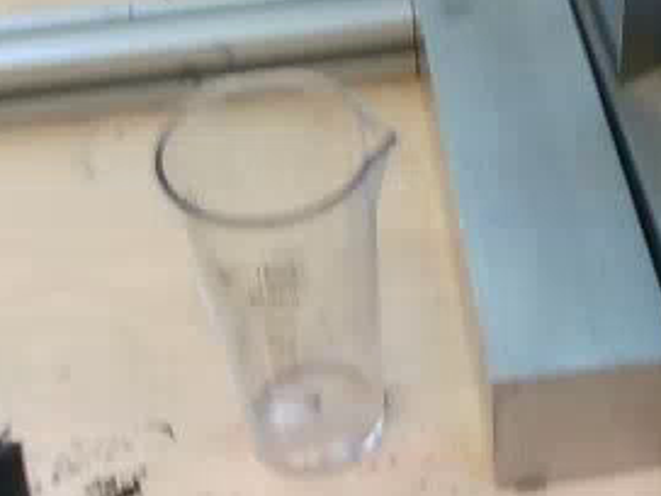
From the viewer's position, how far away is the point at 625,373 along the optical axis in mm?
382

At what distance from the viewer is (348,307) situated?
378 millimetres

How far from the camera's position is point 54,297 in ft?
1.594

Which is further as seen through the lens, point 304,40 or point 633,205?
point 304,40

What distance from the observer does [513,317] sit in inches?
15.56

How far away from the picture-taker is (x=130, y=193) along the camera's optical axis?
0.516 metres

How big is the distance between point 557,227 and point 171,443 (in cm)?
12.9

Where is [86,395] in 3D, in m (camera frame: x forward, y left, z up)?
(0.457, 0.072, -0.044)

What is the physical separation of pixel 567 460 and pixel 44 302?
0.179m

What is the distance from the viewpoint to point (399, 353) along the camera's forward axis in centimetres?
45.4

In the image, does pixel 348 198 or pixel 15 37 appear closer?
pixel 348 198

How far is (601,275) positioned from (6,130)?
0.243 m

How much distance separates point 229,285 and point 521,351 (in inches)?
3.15

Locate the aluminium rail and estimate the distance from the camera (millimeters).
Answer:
(523, 176), 433 millimeters

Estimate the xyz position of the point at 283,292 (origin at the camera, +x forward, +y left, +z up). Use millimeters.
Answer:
(361, 11, -11)

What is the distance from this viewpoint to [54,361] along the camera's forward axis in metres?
0.468

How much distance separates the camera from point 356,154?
1.223 feet

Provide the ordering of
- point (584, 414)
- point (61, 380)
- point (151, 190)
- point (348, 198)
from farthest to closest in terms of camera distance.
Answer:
point (151, 190)
point (61, 380)
point (584, 414)
point (348, 198)
